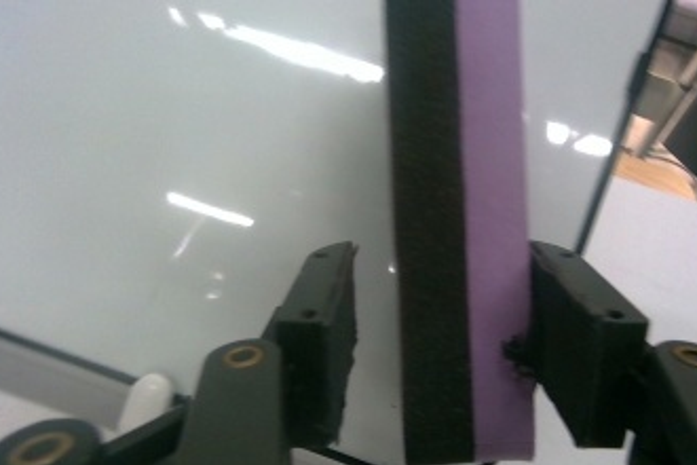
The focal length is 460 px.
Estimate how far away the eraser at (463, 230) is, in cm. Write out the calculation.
True size ≈ 2.5 cm
Opposite edges: (395, 234), (526, 228)
Size in the image = sqrt((526 - 395)^2 + (234 - 228)^2) = 131 px
Depth = focal length * true size / size in the image = 460 * 2.5 / 131 = 8.8 cm
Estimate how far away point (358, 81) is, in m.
0.14
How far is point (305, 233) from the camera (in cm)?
14.3
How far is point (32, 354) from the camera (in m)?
0.17
